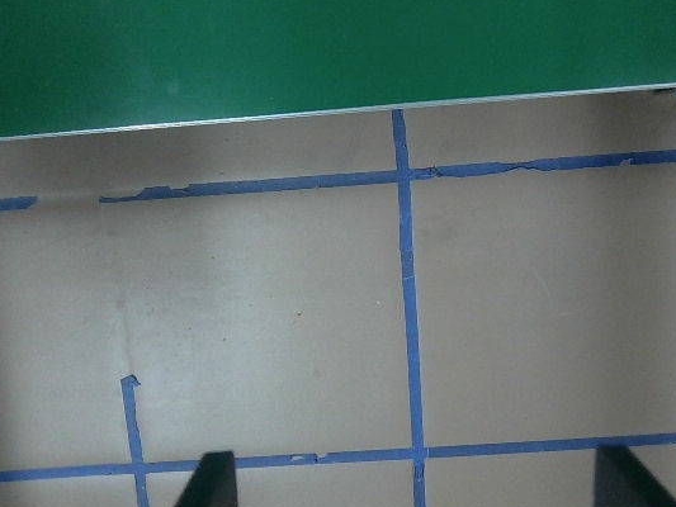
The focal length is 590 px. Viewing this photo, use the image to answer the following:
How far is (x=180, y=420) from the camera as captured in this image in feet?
1.717

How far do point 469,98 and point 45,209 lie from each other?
357 mm

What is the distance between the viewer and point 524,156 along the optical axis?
1.528ft

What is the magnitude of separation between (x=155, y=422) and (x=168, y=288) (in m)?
0.122

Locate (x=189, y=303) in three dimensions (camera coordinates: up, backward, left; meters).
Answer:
(-0.042, -0.506, 0.125)

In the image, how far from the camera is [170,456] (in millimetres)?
530

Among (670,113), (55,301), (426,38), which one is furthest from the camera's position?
(55,301)

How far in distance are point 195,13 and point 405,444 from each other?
1.248 ft

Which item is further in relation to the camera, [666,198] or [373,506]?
[373,506]

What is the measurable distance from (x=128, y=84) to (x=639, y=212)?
1.317ft

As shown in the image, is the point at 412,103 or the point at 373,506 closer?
the point at 412,103

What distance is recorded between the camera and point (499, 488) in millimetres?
513

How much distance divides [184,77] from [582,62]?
0.268m

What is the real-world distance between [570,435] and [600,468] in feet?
1.321

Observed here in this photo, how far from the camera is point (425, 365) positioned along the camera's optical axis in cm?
49.9

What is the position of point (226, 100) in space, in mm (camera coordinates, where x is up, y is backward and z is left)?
(104, -402, 76)

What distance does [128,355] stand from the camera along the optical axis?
1.697 feet

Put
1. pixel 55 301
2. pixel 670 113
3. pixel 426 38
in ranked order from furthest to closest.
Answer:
pixel 55 301 > pixel 670 113 > pixel 426 38

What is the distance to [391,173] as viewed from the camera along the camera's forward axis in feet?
1.554

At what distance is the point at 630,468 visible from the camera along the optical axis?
5.02 inches

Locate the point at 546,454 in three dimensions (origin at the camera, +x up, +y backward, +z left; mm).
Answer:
(-176, -505, -182)

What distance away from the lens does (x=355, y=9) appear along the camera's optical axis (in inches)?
15.31

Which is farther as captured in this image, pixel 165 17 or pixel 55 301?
pixel 55 301
